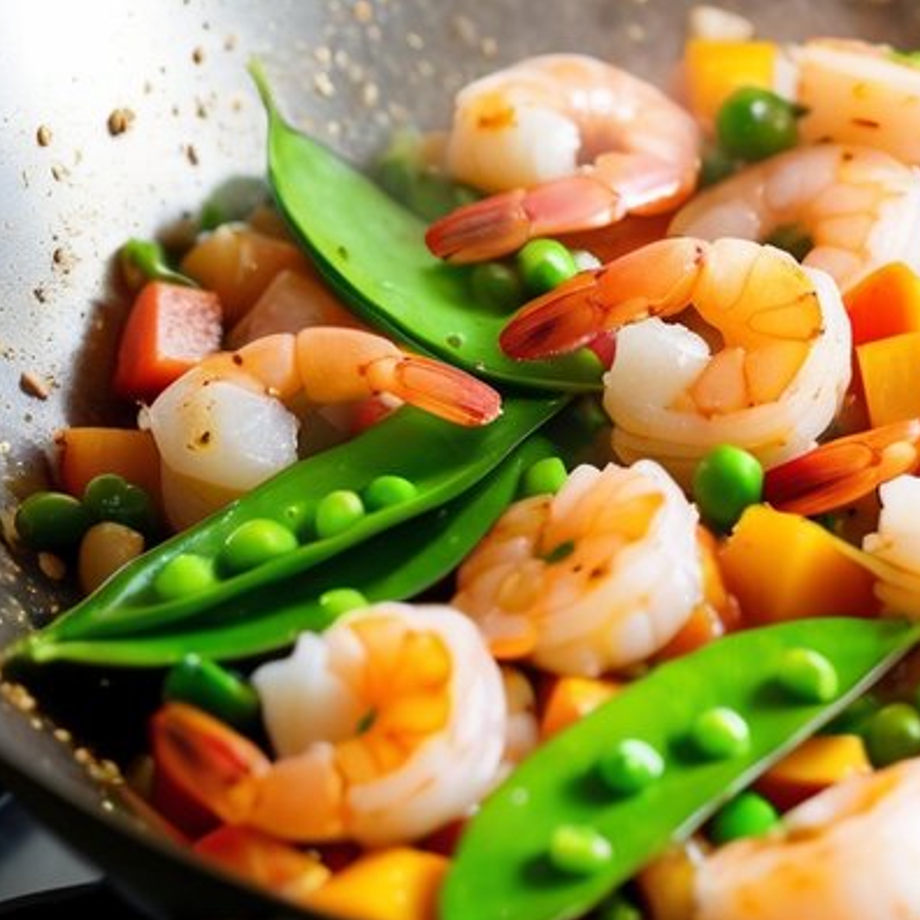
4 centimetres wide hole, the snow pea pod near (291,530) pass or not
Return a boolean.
True
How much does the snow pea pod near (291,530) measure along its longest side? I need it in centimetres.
9.4
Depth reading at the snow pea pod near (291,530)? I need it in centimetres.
70.5
